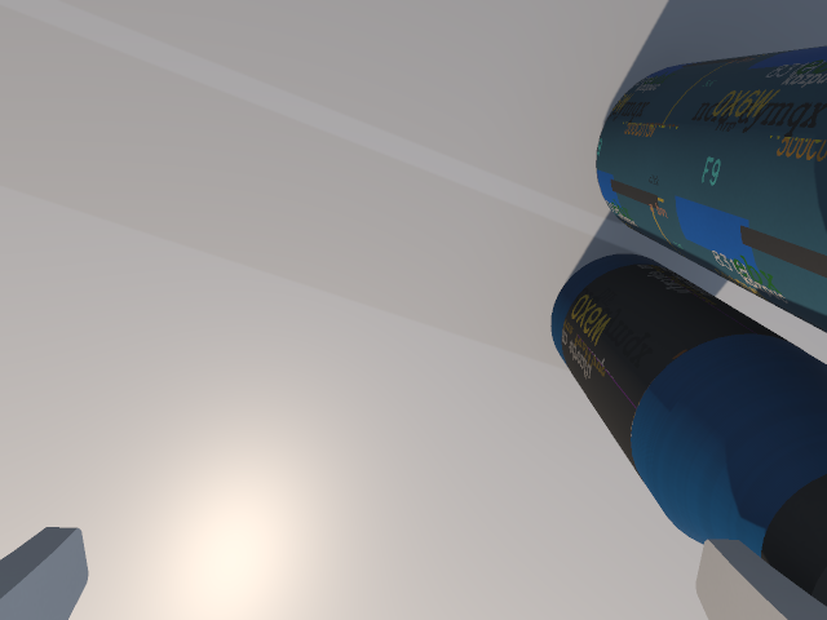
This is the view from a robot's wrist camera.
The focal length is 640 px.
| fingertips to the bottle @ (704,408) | 0.066 m |
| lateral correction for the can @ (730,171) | 0.063 m to the right |
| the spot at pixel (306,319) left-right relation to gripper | left |
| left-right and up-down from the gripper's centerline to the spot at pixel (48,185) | 0.110 m to the left and 0.046 m up |
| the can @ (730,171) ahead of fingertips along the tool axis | 0.033 m |
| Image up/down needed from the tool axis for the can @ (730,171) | up |
